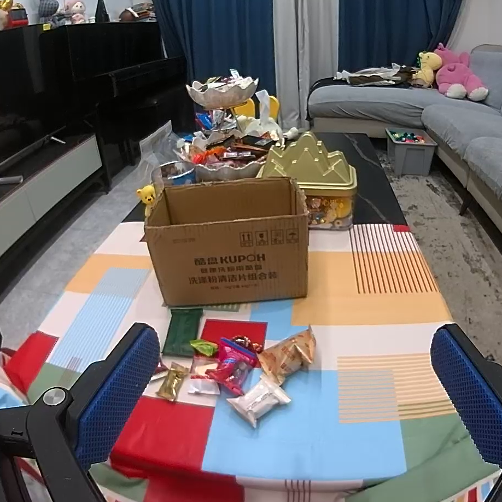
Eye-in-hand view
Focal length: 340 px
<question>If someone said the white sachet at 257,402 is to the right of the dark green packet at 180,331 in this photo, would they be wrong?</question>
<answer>no</answer>
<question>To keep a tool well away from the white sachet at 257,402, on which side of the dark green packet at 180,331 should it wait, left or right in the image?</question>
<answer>left</answer>
